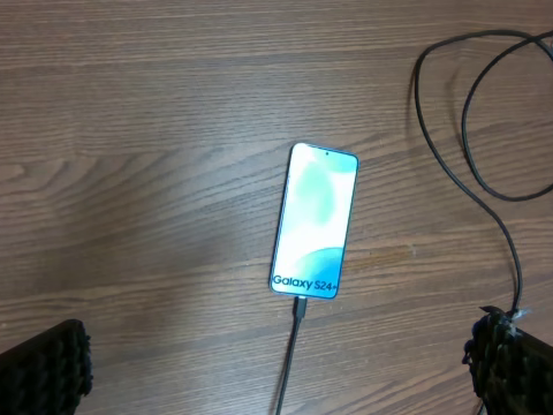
Prompt: The spot at pixel (395, 137) is how far from the spot at pixel (233, 201) (centimeters)? A rough figure will do. Spell it out.
Response: twenty centimetres

Prompt: Give me the depth of the spot at pixel (46, 43). (in centimeters) A rough figure will do. Spell it out.
Response: thirty-five centimetres

Prompt: i need the depth for the spot at pixel (91, 352)
(in centimeters) A rough figure will do. Spell it out.
Response: thirty-six centimetres

Prompt: Let me check the distance from the spot at pixel (32, 367) to the spot at pixel (205, 318). (in centimeters) A rough figure will do. Spell it out.
Response: thirty-three centimetres

